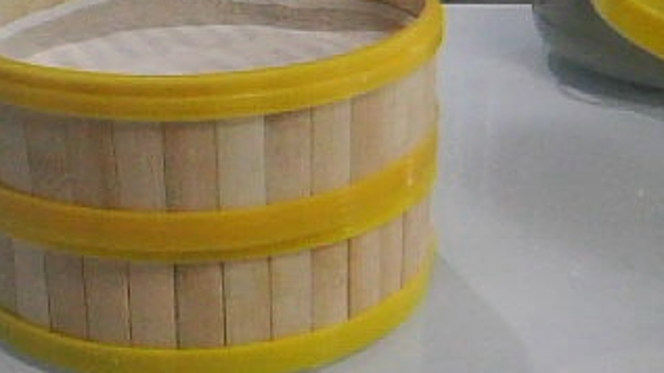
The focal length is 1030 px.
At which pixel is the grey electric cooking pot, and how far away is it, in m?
(570, 19), 0.716 m
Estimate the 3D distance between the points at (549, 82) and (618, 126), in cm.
9.4
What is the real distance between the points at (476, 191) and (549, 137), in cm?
10.1
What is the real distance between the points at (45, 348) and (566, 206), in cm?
29.6
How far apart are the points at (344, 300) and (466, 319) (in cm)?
7.3
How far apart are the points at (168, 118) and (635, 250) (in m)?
0.273
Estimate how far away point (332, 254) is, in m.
0.398
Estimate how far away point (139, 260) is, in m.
0.382
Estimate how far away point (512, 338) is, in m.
0.440
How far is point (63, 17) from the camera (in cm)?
52.5
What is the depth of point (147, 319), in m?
0.391
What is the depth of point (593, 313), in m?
0.459
